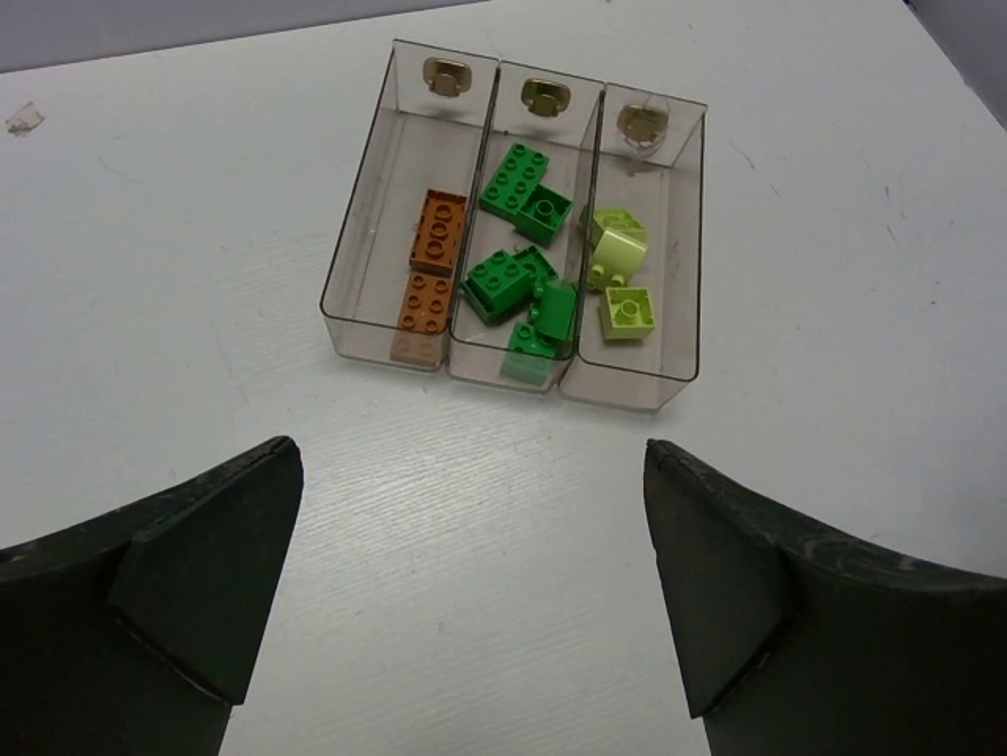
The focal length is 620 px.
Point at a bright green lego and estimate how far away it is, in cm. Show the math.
Position in the image: (627, 314)
Edges: (600, 313), (652, 313)
Span in the image = 652 - 600 = 52 px
Actual span ≈ 3.7 cm
Distance = focal length · actual span / span in the image = 620 · 3.7 / 52 = 44.1 cm
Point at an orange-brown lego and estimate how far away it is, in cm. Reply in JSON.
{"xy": [438, 232], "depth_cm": 45.9}
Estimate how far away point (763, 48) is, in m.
0.59
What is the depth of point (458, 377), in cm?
42.5
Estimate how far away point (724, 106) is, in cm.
55.3
